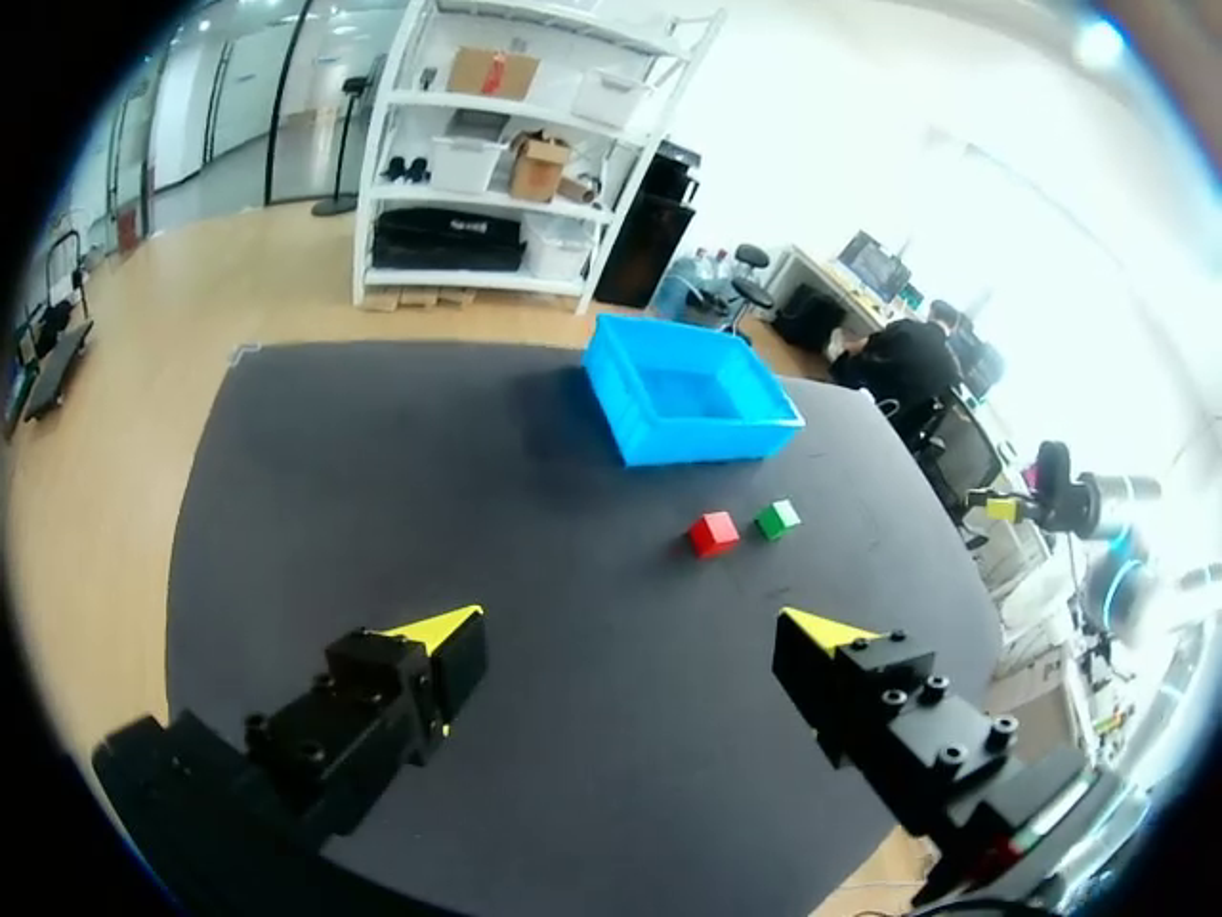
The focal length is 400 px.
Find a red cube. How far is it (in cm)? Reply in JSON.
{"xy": [715, 535], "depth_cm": 34.5}
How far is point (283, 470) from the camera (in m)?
0.236
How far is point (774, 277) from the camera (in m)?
2.535
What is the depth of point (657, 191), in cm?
168.5
